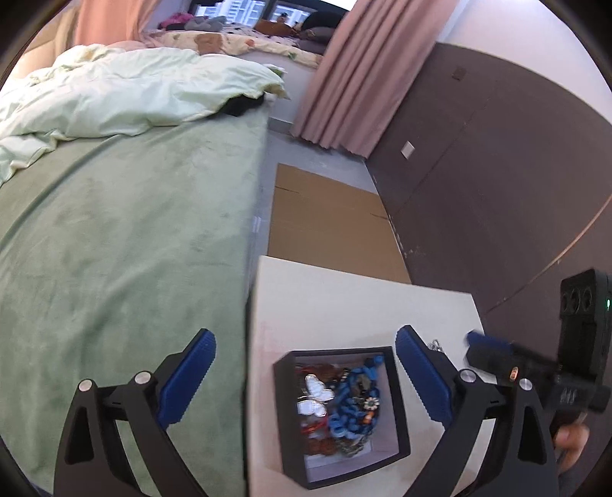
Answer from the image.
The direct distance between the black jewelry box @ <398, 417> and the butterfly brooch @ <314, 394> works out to 86 millimeters.
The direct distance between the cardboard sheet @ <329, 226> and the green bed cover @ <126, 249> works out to 957 millimeters.
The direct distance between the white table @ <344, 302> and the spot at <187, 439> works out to 245 millimeters.
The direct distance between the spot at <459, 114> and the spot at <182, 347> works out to 1382 millimeters.
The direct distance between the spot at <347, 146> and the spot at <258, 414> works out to 1767 millimeters.
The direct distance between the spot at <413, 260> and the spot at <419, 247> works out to 74 millimeters.
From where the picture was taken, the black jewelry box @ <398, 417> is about 176 millimeters away.
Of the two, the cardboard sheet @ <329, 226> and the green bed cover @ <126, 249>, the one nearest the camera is the green bed cover.
